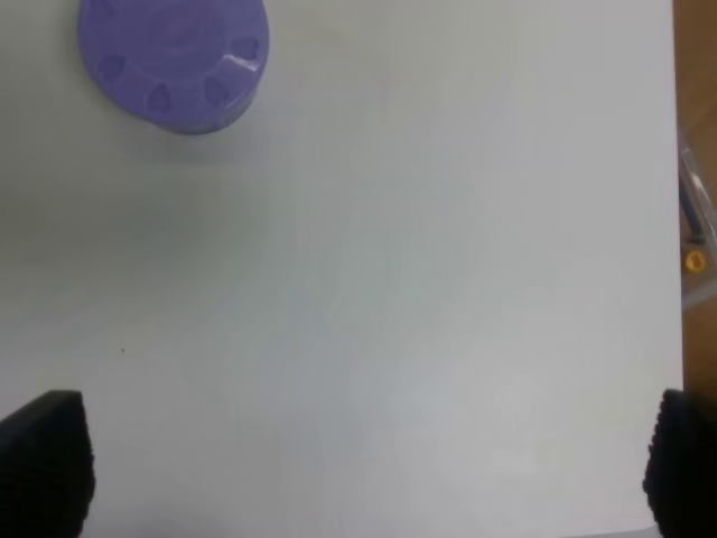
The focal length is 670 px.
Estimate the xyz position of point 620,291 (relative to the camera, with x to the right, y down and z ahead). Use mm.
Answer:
(137, 10, 353)

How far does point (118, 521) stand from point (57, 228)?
0.144 meters

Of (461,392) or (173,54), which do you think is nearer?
(173,54)

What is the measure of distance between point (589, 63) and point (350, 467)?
0.243 m

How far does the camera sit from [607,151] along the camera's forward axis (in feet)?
1.165

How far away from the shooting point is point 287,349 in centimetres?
33.6

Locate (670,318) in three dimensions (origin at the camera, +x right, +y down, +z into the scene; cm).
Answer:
(16.4, 2.4, 35.6)

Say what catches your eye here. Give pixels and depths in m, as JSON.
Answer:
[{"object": "jar", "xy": [174, 62], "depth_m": 0.276}]

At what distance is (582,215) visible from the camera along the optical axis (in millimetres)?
352

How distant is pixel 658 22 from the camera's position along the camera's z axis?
361 millimetres

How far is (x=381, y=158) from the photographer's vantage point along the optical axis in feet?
1.125

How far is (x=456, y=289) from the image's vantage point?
344 millimetres

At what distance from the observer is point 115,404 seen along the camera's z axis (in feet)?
1.075

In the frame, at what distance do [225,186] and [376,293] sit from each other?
9.2 cm

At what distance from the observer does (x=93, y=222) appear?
0.328m

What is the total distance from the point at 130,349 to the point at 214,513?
9.0cm

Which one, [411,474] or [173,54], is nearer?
[173,54]
